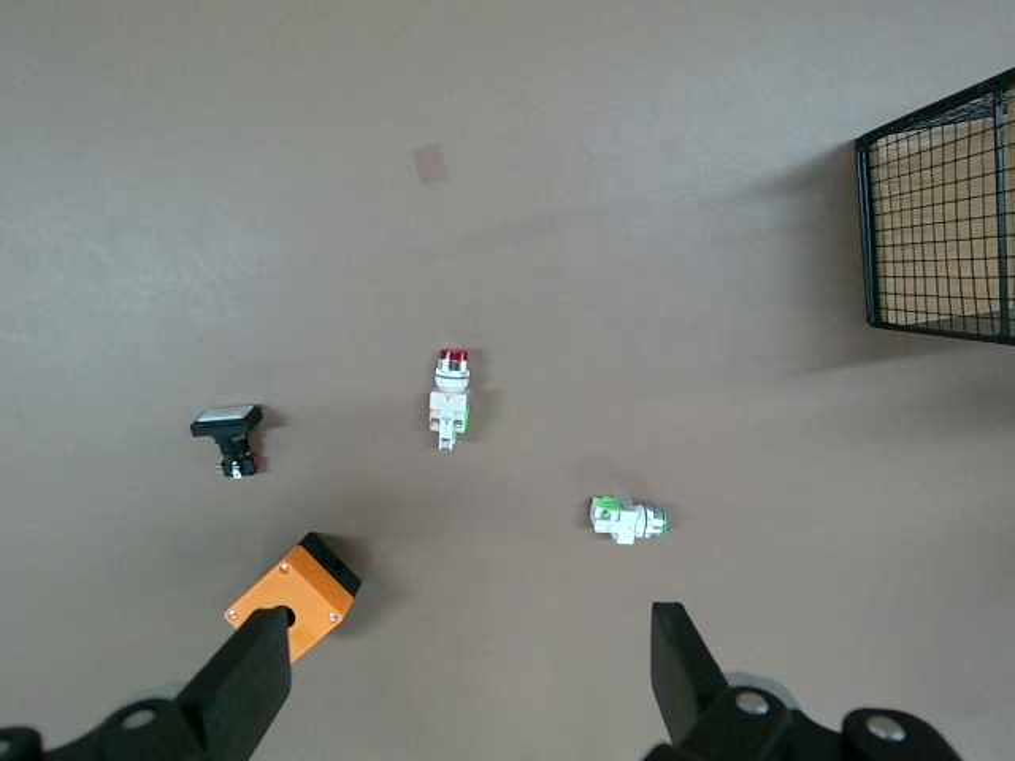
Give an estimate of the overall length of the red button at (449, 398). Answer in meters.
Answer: 0.084 meters
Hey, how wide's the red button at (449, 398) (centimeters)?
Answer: 3.3 centimeters
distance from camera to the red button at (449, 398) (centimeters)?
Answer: 50.8 centimeters
